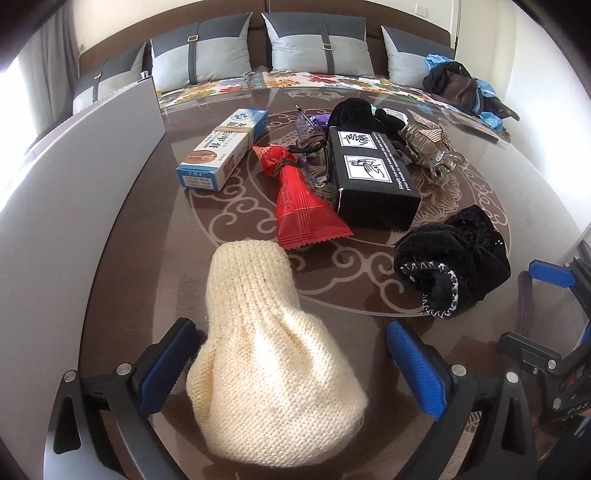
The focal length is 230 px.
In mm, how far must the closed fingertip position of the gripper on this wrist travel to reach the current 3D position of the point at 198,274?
62

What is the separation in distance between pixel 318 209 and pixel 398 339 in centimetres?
8.4

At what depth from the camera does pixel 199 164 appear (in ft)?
0.545

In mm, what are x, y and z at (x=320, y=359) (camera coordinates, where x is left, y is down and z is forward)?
(-9, 31, 63)

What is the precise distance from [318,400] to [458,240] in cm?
9.4

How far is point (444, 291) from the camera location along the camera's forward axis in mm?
85

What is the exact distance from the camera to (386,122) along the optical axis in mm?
197

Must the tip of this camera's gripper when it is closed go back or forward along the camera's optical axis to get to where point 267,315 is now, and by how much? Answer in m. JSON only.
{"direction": "back", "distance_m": 0.054}

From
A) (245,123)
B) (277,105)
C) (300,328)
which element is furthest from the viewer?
(277,105)

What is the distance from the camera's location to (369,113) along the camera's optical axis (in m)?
0.177

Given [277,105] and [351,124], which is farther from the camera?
[277,105]

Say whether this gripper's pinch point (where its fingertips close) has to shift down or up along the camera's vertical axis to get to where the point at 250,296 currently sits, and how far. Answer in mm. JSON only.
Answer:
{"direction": "up", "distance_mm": 20}

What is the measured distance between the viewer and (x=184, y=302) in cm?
12.3

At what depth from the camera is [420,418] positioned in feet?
0.267

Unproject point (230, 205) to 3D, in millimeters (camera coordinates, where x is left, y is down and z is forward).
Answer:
(46, -40, 170)

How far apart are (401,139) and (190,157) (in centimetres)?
20.6

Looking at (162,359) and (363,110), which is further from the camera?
(363,110)

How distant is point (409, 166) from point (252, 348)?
0.239m

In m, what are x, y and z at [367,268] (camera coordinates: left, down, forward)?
(-0.049, 0.008, 0.136)

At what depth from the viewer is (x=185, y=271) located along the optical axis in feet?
0.445

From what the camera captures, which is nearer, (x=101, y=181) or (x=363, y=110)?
(x=101, y=181)

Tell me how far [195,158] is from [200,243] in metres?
0.081

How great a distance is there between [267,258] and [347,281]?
5.5 centimetres

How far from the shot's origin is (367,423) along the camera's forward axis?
8.4 centimetres

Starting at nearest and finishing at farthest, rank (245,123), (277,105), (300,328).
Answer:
1. (300,328)
2. (245,123)
3. (277,105)

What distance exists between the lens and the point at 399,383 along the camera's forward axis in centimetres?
9.5

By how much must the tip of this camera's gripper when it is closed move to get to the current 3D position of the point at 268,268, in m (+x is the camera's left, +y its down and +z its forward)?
(0.009, -0.029, -0.034)
